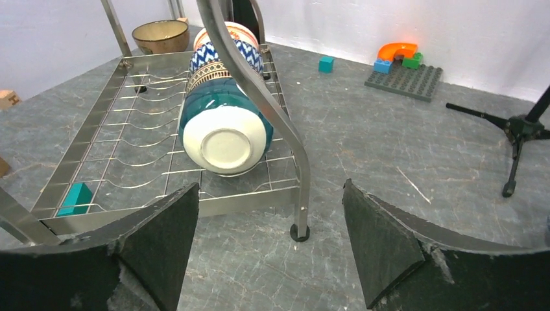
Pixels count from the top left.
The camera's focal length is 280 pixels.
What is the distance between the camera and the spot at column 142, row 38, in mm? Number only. 648
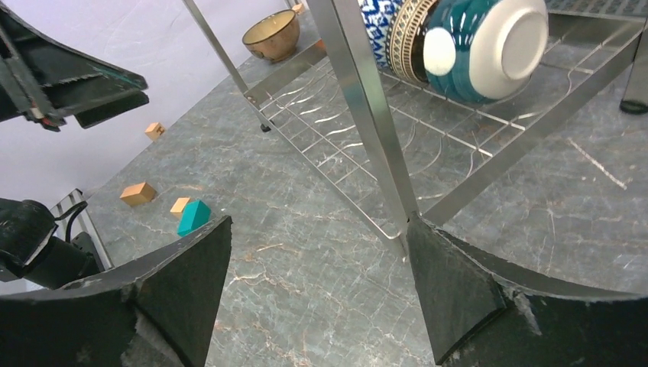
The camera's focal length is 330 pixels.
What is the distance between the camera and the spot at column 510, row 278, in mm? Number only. 76
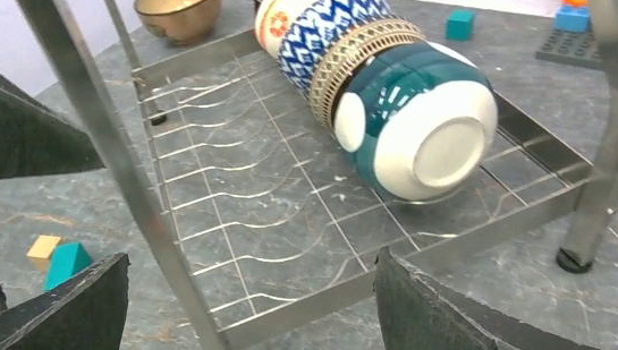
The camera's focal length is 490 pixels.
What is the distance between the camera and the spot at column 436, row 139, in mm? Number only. 329
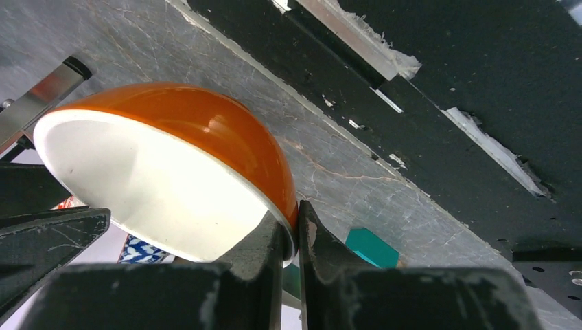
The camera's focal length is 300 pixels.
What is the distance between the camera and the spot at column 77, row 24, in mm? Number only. 223
